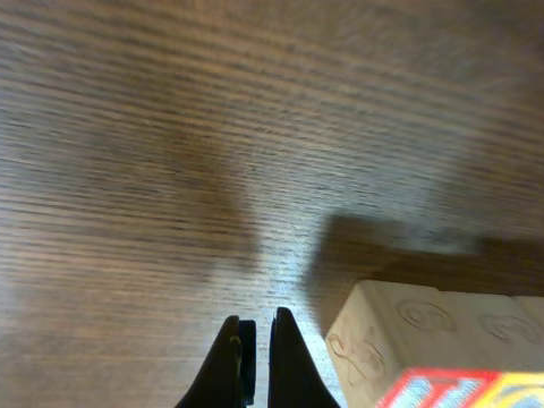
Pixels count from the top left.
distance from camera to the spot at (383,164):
3.7 in
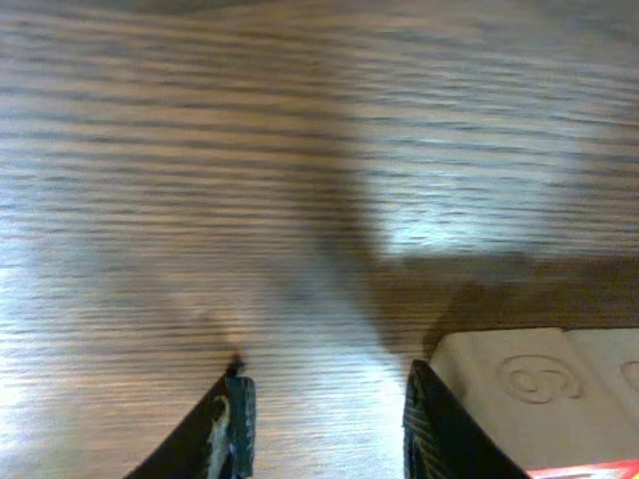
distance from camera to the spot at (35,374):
3.4 in
